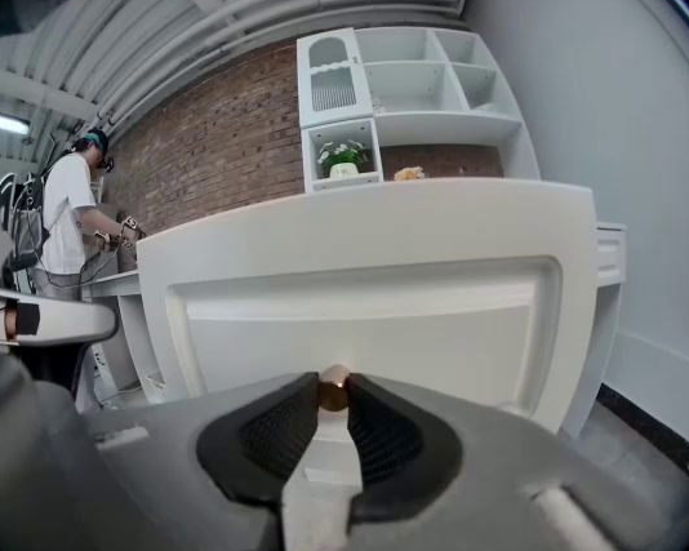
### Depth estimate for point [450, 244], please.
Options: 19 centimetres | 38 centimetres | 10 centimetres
10 centimetres

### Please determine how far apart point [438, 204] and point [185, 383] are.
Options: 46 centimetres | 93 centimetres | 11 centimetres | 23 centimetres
23 centimetres

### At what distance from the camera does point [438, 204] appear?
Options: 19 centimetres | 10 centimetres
10 centimetres

